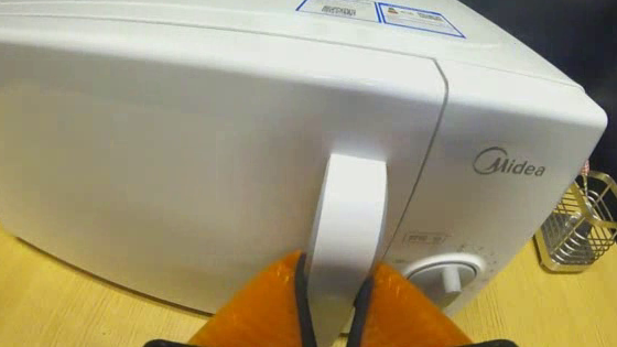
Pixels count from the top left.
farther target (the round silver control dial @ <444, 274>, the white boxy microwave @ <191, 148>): the round silver control dial
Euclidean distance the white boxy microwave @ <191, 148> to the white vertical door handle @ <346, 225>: 2.4 in
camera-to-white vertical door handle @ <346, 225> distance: 4.3 in
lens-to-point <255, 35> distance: 4.3 in
